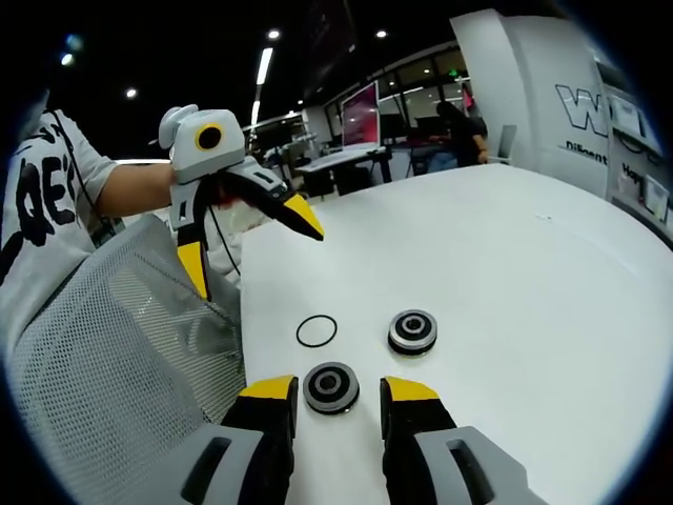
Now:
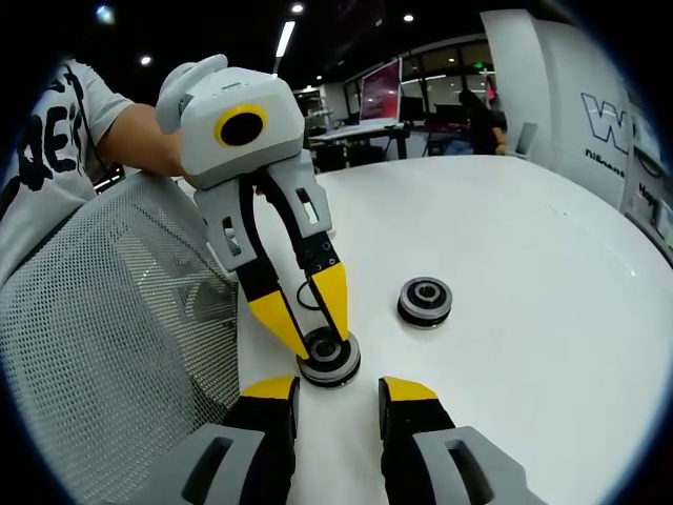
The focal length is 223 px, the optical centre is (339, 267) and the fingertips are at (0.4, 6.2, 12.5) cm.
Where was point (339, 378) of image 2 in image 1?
[341, 406]
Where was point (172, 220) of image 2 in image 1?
[170, 264]
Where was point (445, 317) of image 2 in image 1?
[432, 344]
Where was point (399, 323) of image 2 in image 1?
[390, 353]
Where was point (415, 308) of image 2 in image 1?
[404, 341]
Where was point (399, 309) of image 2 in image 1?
[389, 342]
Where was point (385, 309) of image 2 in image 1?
[377, 342]
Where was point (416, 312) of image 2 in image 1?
[405, 345]
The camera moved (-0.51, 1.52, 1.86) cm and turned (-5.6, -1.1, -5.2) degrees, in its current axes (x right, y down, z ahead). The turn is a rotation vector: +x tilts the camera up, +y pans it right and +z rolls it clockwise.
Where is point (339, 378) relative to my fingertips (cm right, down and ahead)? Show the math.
Match in image 1: (341, 406)
Lens distortion: too large to triangulate
Depth by eye ≈ 12.4 cm
Right of the camera ≈ 0.0 cm
Down from the camera ≈ 6.7 cm
Offset = (right, down, depth) − fingertips = (0.0, 6.7, 12.4) − (0.4, 6.2, 12.5) = (-0.4, 0.5, -0.1) cm
Between the fingers? yes
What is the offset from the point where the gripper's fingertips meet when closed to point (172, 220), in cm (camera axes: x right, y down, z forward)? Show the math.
Match in image 1: (170, 264)
Lens distortion: too large to triangulate
Depth by eye ≈ 20.9 cm
Right of the camera ≈ -19.9 cm
Down from the camera ≈ -5.7 cm
Offset = (right, down, depth) − fingertips = (-19.9, -5.7, 20.9) − (0.4, 6.2, 12.5) = (-20.3, -11.9, 8.4) cm
Between the fingers? no
